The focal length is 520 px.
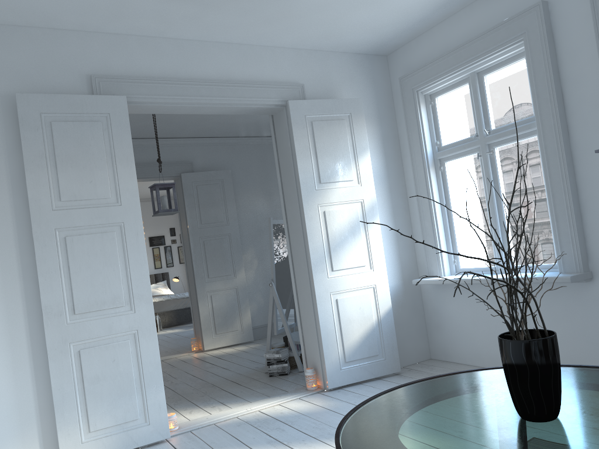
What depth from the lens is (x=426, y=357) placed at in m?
4.69

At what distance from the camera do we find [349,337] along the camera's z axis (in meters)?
4.19

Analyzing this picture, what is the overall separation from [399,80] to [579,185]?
1873 millimetres

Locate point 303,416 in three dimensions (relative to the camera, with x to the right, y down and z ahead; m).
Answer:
(0.03, 1.26, 3.58)

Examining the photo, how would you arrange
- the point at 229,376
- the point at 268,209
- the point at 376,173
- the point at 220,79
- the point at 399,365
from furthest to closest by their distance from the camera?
the point at 268,209 > the point at 229,376 > the point at 376,173 > the point at 399,365 > the point at 220,79

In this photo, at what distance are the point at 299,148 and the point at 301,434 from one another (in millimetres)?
2151

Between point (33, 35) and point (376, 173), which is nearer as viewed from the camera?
point (33, 35)

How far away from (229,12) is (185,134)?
3270mm

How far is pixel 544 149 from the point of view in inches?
136

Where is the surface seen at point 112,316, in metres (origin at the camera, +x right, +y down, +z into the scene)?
(-1.21, 0.53, 3.36)

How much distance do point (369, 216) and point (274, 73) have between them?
4.62ft

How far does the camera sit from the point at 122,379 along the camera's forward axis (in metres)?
3.35

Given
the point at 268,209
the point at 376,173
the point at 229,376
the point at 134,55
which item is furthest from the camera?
the point at 268,209

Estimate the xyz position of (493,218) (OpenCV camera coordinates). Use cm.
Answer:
(149, -12, 399)

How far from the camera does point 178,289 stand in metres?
12.3

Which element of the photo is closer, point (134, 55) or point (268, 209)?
point (134, 55)

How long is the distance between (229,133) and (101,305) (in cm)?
404

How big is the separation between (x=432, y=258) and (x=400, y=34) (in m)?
1.91

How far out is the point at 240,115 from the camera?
613 centimetres

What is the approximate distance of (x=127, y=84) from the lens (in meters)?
3.59

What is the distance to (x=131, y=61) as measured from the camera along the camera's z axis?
3.65 meters

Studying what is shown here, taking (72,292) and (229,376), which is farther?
(229,376)

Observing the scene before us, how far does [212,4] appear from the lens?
11.1 ft
